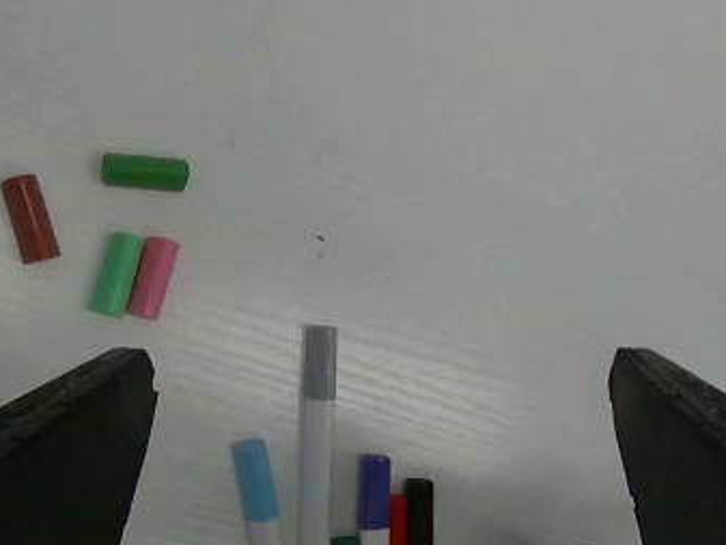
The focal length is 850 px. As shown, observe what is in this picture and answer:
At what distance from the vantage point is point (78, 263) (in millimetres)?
311

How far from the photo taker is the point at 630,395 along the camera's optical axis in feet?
0.45

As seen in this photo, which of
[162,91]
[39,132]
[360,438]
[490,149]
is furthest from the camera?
[490,149]

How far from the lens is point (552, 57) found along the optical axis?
420 millimetres

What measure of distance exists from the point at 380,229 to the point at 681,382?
25.6 cm

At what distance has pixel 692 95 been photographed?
1.529ft

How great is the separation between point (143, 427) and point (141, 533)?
0.19m

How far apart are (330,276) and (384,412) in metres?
0.06

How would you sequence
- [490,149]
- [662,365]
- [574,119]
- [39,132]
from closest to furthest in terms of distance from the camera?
[662,365], [39,132], [490,149], [574,119]

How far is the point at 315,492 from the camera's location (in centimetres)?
34.1

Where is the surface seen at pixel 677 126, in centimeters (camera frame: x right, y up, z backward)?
(17.5, 8.2, -45.9)

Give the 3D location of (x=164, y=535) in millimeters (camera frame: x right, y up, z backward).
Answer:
(-74, -98, -319)

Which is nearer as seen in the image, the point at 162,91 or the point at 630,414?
the point at 630,414

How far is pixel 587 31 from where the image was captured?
0.43 metres

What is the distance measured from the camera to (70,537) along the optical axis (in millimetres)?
117

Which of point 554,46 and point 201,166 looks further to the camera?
point 554,46

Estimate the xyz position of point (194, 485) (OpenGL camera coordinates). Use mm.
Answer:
(-64, -81, -325)

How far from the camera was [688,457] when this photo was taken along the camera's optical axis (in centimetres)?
10.8

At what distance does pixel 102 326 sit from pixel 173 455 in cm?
5.5

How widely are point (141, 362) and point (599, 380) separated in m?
0.32

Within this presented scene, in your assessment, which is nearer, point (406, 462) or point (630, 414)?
point (630, 414)

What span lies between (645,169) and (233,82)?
0.753 feet

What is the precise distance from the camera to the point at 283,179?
349 millimetres
